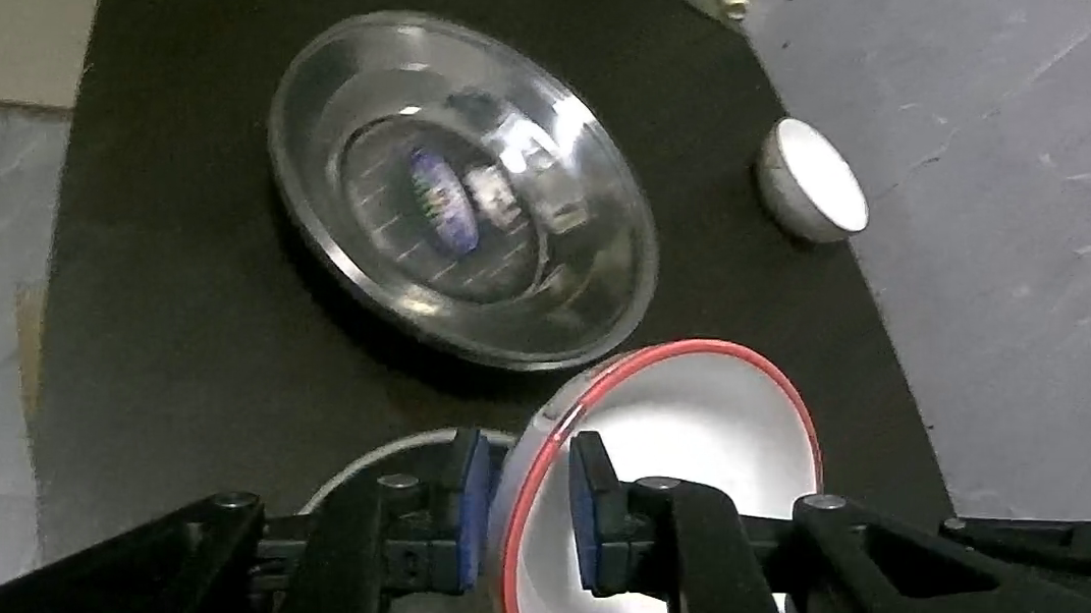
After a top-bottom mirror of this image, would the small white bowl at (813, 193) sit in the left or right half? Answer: right
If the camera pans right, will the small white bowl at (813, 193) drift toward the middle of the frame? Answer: yes
